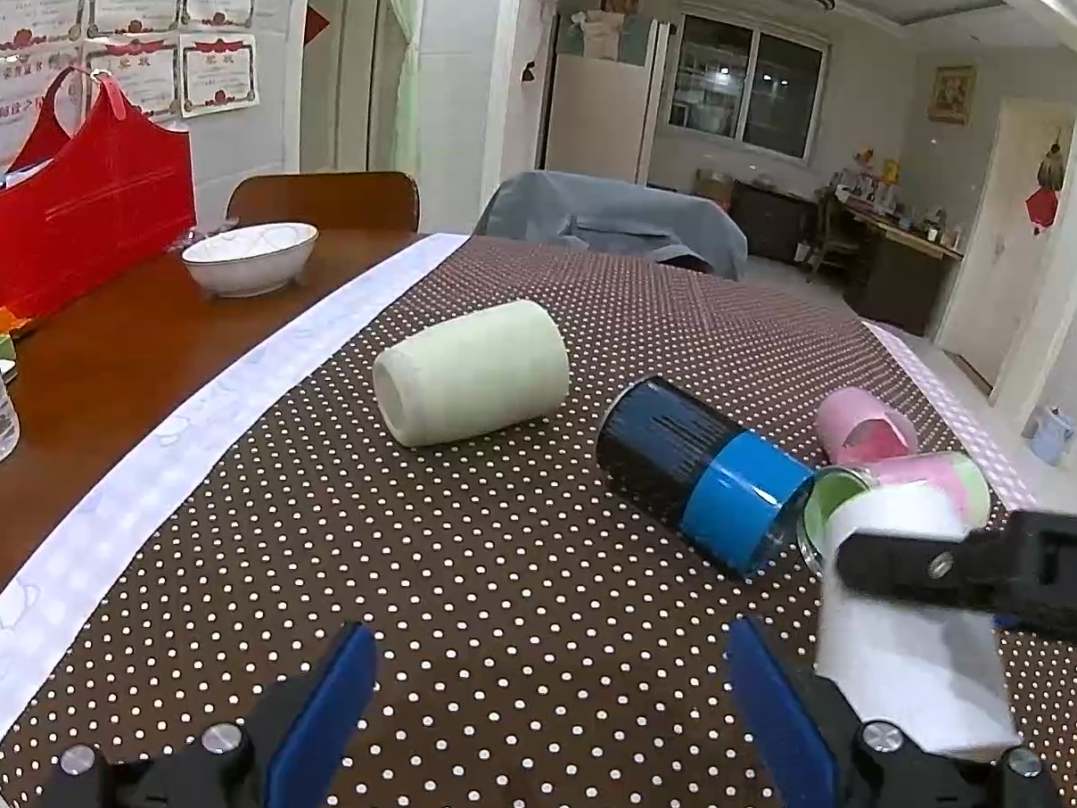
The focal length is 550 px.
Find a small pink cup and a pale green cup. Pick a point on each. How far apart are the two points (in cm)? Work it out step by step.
Small pink cup: pixel (864, 432), depth: about 32.3 cm
Pale green cup: pixel (473, 383), depth: about 30.5 cm
Offset across the image: about 25.4 cm
Depth offset = 32.3 - 30.5 = 1.8 cm
Total distance = sqrt(offset across the image^2 + depth offset^2) = sqrt(25.4^2 + 1.8^2) = 25.5 cm
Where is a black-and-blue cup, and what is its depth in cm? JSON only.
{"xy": [700, 470], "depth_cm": 25.8}
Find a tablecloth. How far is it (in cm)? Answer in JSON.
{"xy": [453, 597], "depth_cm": 24.3}
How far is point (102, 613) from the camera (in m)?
0.197
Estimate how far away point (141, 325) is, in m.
0.458
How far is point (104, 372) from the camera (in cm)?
37.4
